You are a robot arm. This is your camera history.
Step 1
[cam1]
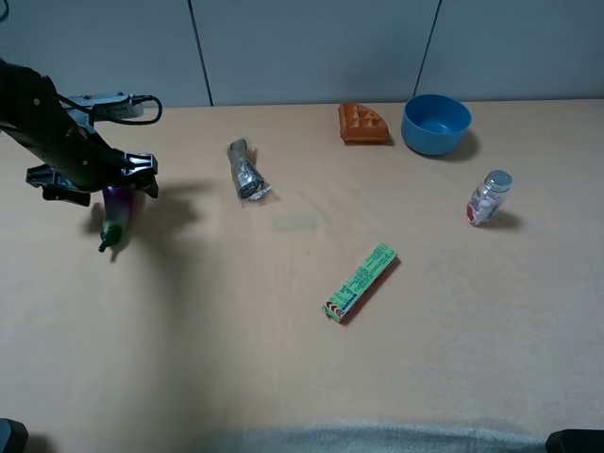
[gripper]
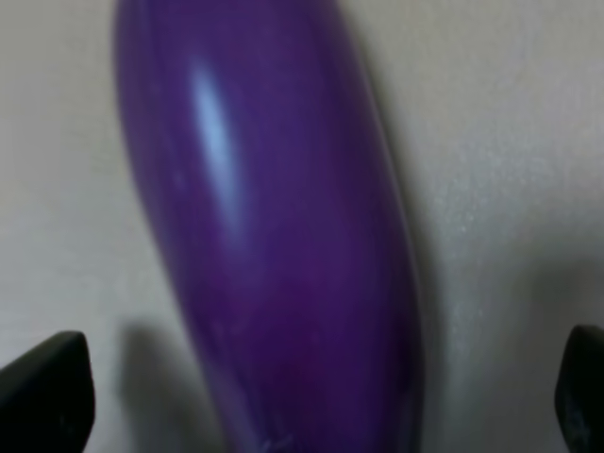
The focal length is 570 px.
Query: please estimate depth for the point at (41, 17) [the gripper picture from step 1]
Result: Approximately 4.8 inches.
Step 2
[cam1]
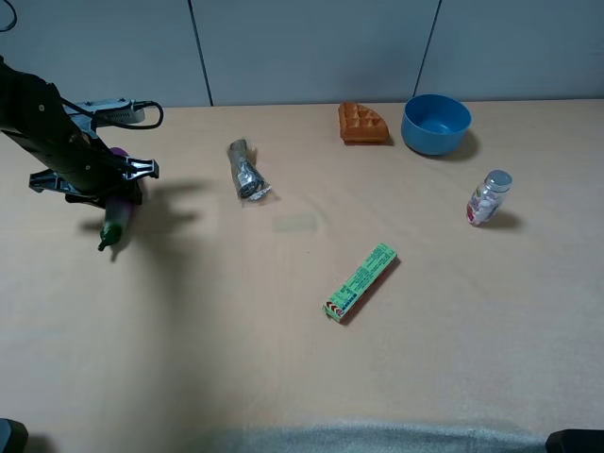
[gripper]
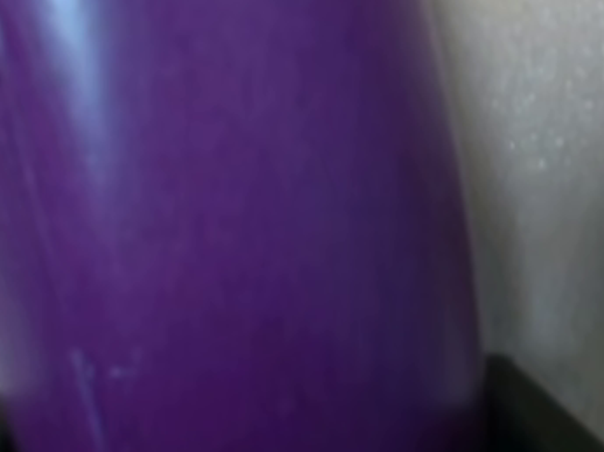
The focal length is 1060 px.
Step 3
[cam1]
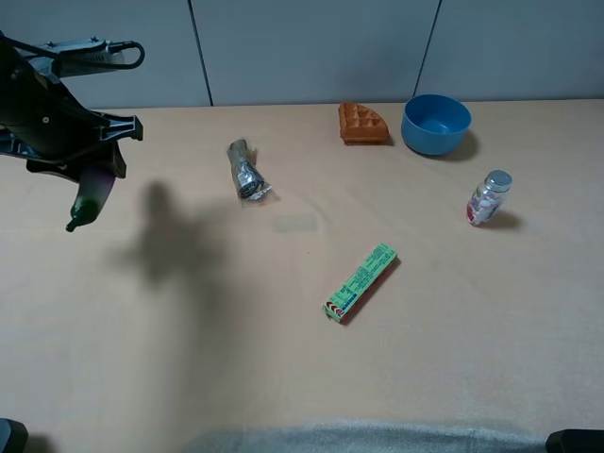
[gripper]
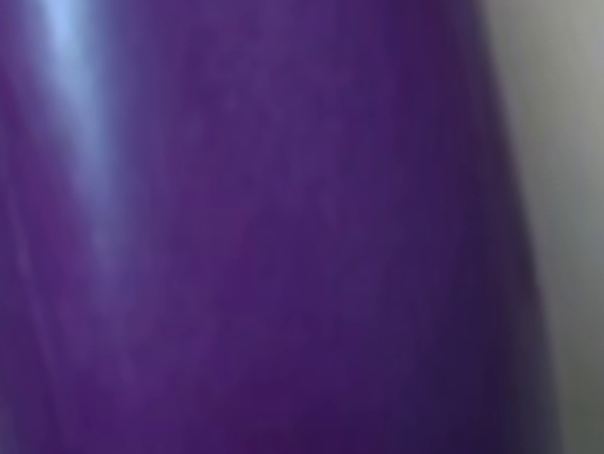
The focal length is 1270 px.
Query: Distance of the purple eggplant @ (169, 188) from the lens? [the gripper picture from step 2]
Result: I'd say 3.0 inches.
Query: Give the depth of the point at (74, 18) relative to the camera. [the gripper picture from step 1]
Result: Maybe 4.8 inches.
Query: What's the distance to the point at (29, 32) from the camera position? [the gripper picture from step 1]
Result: Maybe 4.8 inches.
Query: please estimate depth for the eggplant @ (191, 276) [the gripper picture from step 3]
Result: Looks like 3.0 inches.
